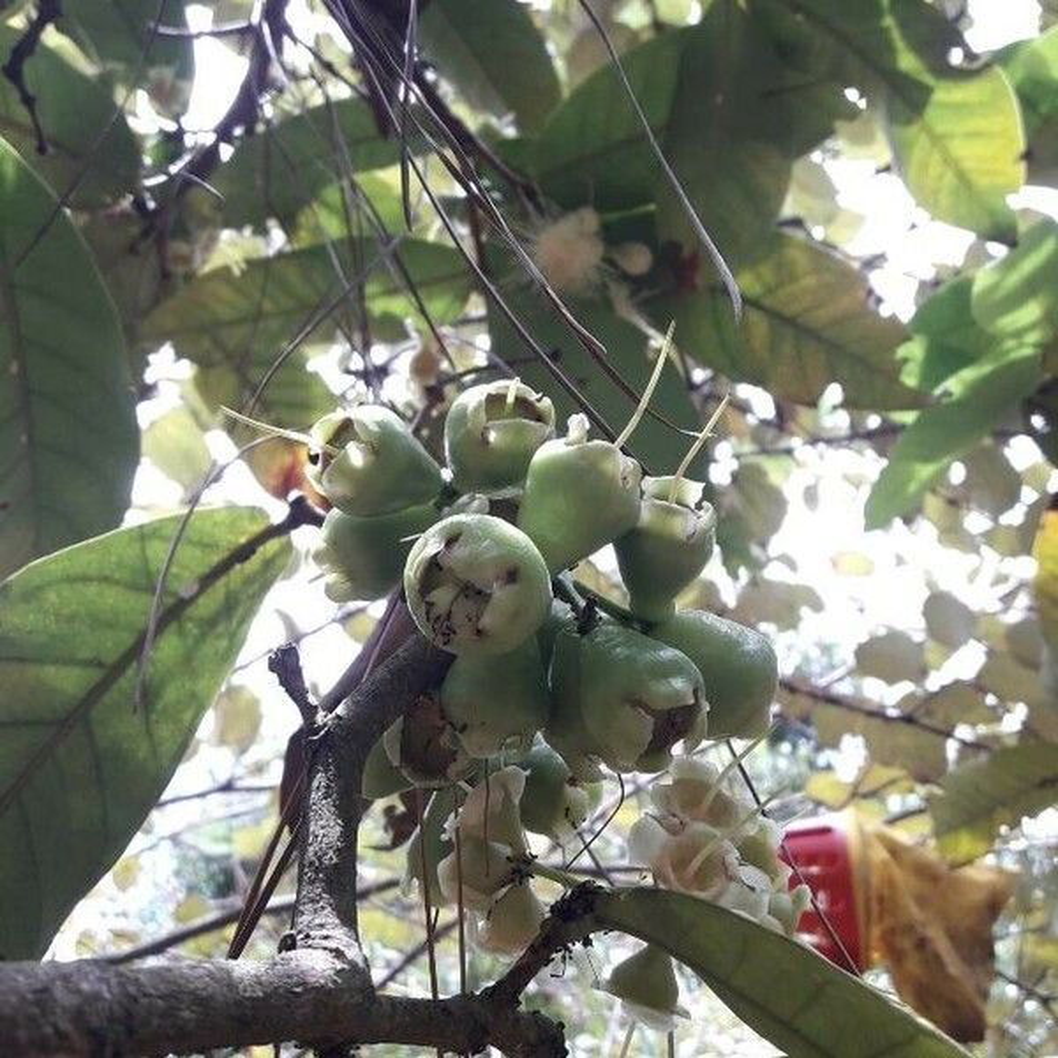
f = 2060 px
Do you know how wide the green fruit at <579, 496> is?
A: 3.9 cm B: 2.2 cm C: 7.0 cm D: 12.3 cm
A: 3.9 cm
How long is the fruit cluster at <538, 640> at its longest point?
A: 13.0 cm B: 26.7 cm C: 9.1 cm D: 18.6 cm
D: 18.6 cm
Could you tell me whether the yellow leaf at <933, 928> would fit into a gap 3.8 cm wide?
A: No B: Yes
A: No
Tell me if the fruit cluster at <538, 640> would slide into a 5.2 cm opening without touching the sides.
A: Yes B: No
B: No
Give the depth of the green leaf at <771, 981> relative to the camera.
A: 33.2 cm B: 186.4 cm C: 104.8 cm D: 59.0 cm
D: 59.0 cm
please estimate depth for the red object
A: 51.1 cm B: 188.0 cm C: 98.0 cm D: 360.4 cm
C: 98.0 cm
